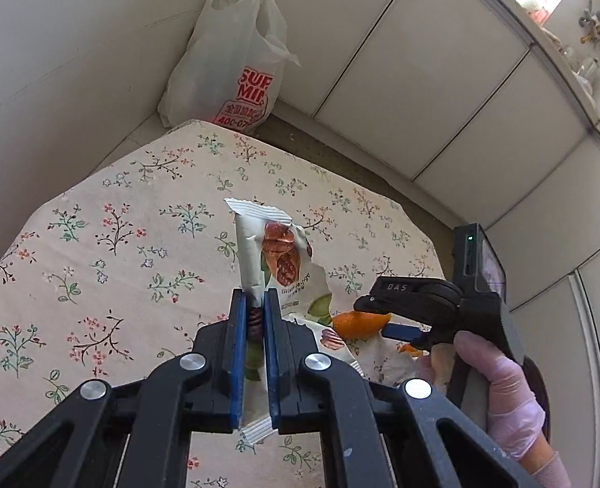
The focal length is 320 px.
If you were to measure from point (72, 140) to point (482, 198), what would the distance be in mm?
1235

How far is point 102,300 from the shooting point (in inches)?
9.16

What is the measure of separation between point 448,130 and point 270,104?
0.56 m

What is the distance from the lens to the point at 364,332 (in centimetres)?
34.6

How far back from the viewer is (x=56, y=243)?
9.06 inches

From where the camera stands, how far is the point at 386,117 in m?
0.91

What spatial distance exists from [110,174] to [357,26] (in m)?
0.74

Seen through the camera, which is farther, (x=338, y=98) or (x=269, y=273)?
(x=338, y=98)

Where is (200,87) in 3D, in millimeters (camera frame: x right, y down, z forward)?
(-225, -366, 660)

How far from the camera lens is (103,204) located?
280 mm

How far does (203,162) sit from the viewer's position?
38.0 cm

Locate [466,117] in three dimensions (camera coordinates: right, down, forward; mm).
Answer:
(528, -372, 842)

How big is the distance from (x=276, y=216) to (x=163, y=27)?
59.8 centimetres

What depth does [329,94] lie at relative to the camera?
88.4cm

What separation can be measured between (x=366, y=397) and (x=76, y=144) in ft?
1.90

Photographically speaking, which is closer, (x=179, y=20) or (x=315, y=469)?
(x=315, y=469)

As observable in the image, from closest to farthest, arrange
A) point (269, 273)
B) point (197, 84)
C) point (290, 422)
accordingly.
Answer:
point (290, 422) < point (269, 273) < point (197, 84)

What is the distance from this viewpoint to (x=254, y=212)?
137mm

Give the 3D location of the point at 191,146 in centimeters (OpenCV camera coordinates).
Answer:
(-13.9, -12.5, 38.5)

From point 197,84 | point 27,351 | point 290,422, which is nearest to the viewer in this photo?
point 290,422

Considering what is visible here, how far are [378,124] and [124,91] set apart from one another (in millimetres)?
727

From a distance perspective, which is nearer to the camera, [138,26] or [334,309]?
[334,309]

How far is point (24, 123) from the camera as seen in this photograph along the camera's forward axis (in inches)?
10.79
